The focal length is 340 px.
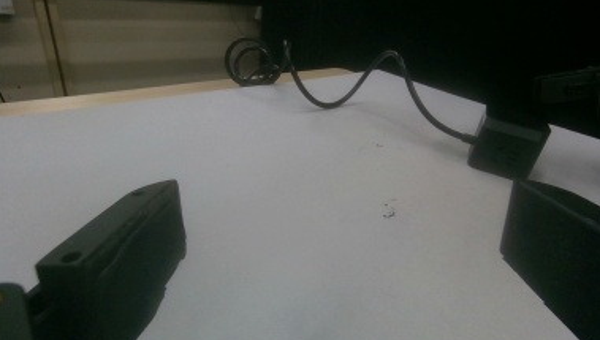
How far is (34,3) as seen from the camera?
3.861ft

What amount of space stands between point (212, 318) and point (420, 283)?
123mm

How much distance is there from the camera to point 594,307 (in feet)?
0.202

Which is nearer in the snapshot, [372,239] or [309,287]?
[309,287]

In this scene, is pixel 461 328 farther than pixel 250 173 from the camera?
No

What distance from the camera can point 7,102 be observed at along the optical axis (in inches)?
49.42

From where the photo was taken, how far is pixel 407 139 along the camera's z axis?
15.93 inches

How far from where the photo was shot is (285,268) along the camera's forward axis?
207mm

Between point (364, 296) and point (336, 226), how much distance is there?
0.204ft

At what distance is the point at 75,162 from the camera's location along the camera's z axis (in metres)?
0.278

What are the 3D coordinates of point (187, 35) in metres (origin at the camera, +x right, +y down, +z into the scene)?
(-0.500, -0.600, 1.543)

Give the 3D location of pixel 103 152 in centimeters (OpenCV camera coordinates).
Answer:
(-16.7, -1.5, 29.6)

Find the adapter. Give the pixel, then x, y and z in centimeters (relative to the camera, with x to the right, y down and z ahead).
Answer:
[508,144], at (20.5, -2.5, 32.9)

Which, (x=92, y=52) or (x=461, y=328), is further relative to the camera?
(x=92, y=52)

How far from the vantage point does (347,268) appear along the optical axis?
0.213 m

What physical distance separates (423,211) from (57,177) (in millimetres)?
282

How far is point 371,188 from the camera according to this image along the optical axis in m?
0.300

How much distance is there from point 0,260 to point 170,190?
0.548ft
